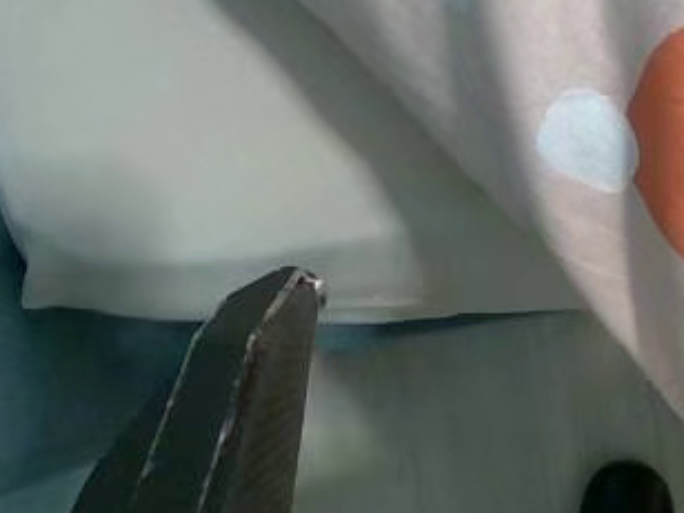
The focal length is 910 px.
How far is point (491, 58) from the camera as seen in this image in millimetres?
211

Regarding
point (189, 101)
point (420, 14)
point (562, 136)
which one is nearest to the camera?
point (562, 136)

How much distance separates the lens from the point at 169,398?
3.34 inches

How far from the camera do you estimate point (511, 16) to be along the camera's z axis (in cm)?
20.1

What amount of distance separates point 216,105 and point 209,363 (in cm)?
30.2

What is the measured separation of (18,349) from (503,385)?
15.79 inches

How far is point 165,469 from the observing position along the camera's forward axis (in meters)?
0.078

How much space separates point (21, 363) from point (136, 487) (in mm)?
386

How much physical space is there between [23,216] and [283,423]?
341mm

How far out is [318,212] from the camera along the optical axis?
1.207 ft

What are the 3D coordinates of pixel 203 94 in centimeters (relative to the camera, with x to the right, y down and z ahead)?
(-5.7, -6.8, 38.1)

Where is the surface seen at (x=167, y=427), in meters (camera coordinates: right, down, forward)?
(-0.015, 0.015, 0.082)

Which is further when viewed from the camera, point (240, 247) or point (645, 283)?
point (240, 247)

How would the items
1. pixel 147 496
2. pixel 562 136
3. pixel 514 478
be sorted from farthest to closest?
pixel 514 478, pixel 562 136, pixel 147 496

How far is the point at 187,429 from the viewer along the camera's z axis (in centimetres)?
8.1

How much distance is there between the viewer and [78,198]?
401 mm

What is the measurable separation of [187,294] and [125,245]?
1.37 inches

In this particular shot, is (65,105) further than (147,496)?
Yes

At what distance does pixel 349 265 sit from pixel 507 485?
410mm

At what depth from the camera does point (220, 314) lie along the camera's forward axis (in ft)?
0.314

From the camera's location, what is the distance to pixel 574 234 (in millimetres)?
215

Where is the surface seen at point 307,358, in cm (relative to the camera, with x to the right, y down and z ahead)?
(-0.4, 1.2, 11.1)

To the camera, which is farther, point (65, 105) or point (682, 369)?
point (65, 105)
